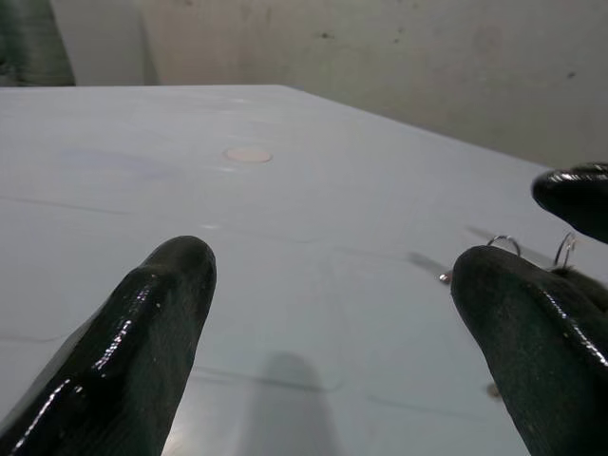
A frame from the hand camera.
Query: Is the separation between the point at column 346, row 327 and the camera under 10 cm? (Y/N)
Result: N
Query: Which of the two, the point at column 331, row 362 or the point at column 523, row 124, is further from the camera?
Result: the point at column 523, row 124
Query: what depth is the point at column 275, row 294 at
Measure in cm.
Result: 19.3 cm
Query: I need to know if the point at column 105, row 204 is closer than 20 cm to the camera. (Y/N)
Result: N
